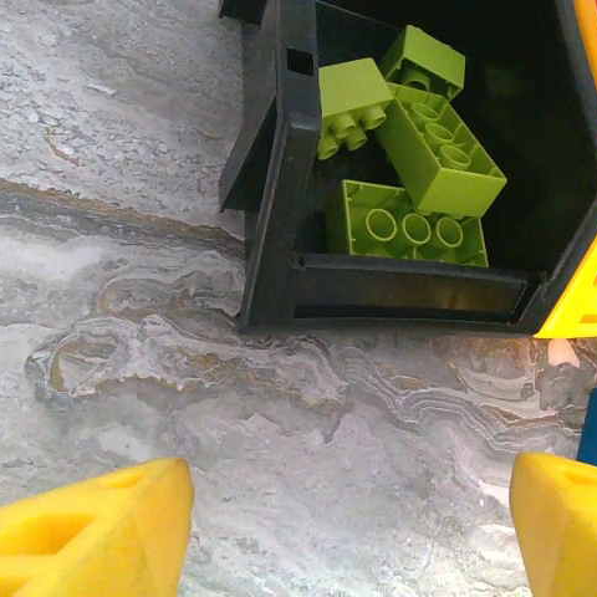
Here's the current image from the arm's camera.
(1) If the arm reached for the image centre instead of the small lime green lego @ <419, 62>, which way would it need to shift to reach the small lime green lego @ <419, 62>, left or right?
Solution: right
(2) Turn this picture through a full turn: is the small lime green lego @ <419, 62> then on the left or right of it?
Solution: right
